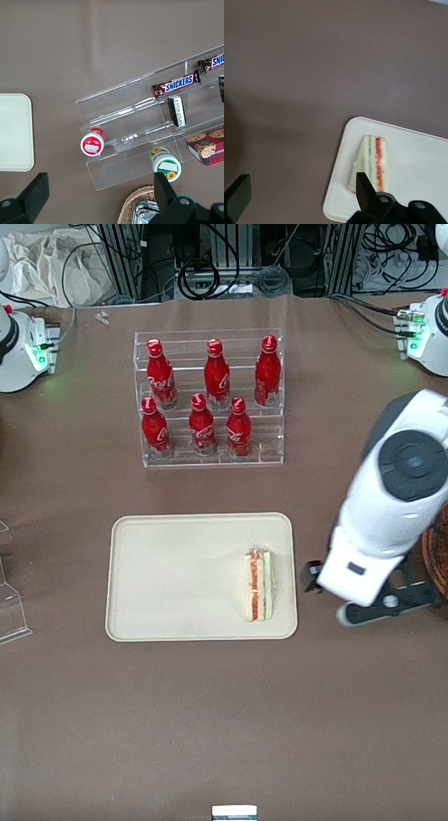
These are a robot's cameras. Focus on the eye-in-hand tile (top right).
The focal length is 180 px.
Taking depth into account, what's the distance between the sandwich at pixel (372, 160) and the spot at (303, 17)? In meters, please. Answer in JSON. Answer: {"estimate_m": 0.360}
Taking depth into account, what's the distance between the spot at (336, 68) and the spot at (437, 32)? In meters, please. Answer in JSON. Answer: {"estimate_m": 0.247}
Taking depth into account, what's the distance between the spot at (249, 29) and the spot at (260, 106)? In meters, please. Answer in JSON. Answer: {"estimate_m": 0.170}
